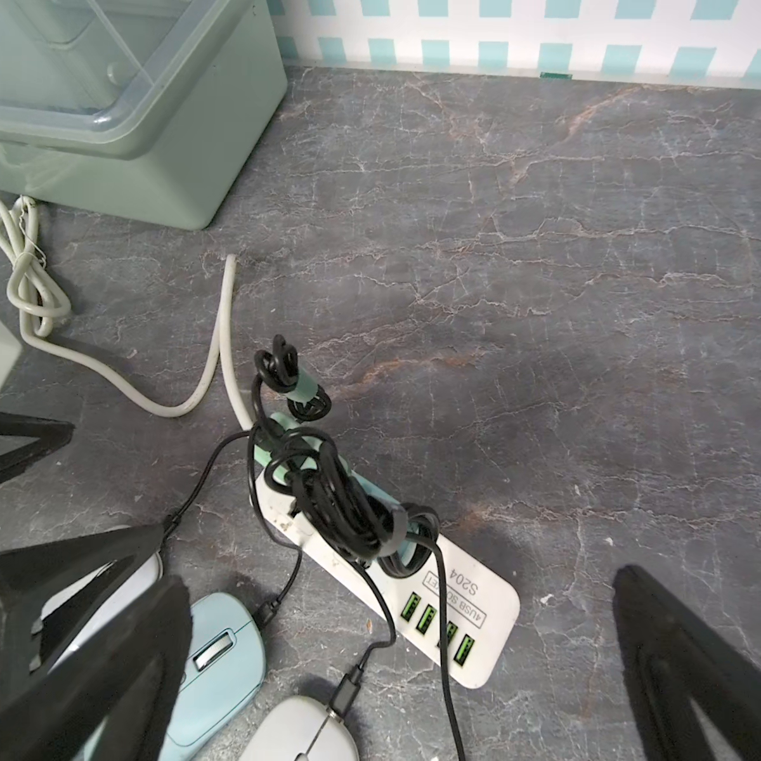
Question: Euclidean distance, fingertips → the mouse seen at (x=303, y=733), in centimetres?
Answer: ~17.9 cm

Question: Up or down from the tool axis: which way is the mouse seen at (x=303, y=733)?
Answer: down

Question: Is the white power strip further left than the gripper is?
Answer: no

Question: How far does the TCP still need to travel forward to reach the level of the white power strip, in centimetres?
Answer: ~8.2 cm

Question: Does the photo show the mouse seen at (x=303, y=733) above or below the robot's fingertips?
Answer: below

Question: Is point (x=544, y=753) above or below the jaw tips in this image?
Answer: below

